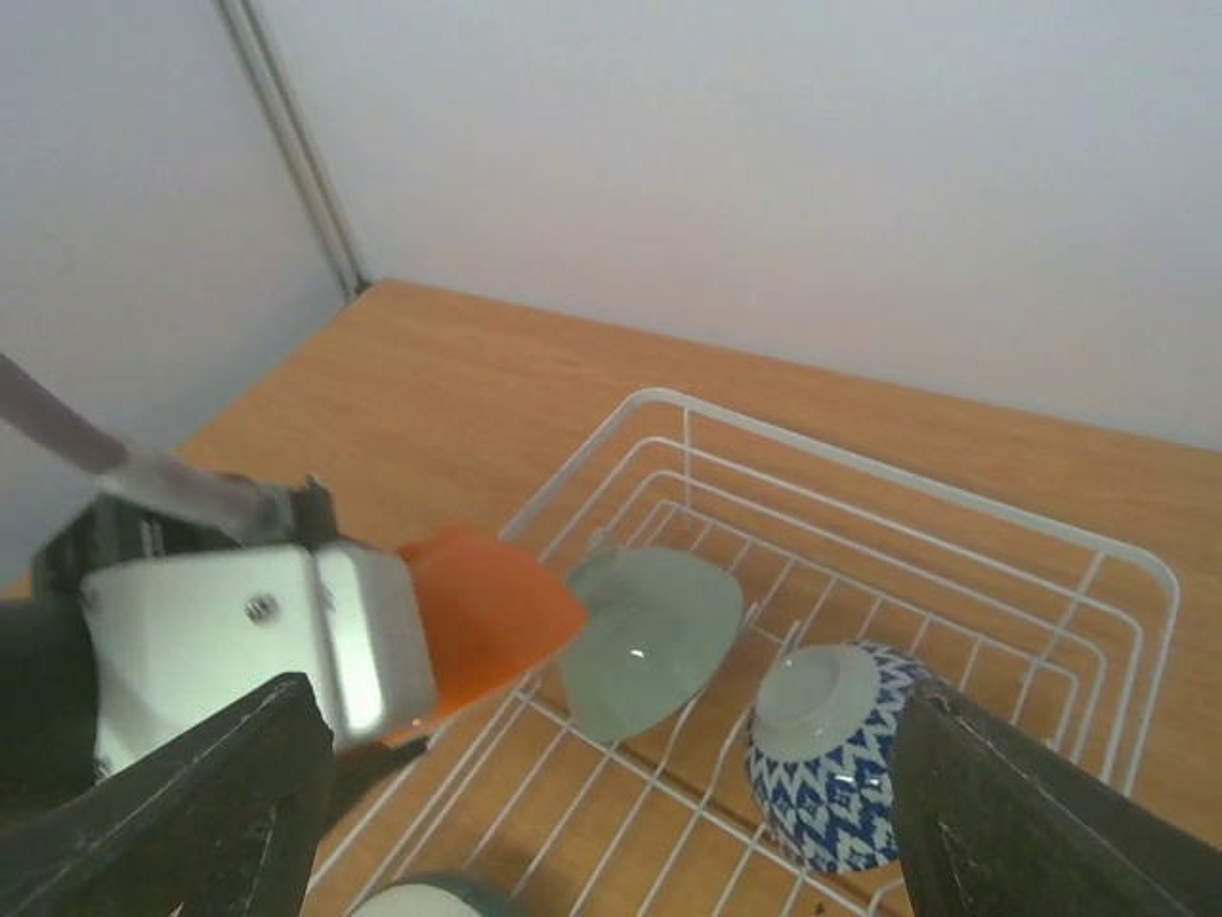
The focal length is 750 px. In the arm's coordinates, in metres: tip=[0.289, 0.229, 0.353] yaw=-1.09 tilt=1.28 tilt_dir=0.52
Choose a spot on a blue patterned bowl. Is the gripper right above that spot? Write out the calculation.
Blue patterned bowl: pixel (825, 717)
Spot straight below the gripper: below the image
Offset right in the image ≈ 0.063 m
Offset up in the image ≈ 0.119 m
Image right, in the arm's axes = (cos(yaw), sin(yaw)) = (cos(-1.09), sin(-1.09)) = (0.462, -0.887)
Image up, in the arm's axes = (-sin(yaw), cos(yaw)) = (0.887, 0.462)
Move = offset right × image right + offset up × image up = 0.063 × (0.462, -0.887) + 0.119 × (0.887, 0.462) = (0.135, -0.001) m
Target = tip + move = (0.289, 0.229) + (0.135, -0.001) = (0.424, 0.228) m
Distance to move = √(0.135² + (-0.001)²) = 0.135 m
Lined up (within 0.02 m)? 0.135 ≥ 0.02, so no
